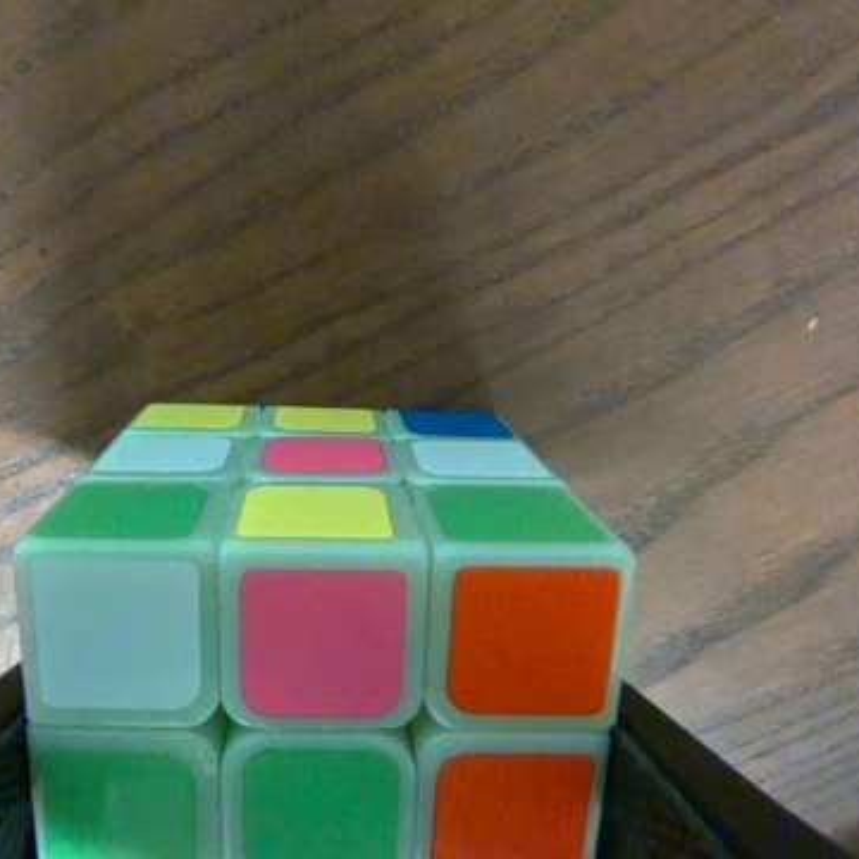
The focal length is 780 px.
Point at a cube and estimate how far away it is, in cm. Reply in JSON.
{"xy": [118, 549], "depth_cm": 6.9}
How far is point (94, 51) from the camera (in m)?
0.110
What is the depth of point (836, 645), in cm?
13.4
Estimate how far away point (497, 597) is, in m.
0.069
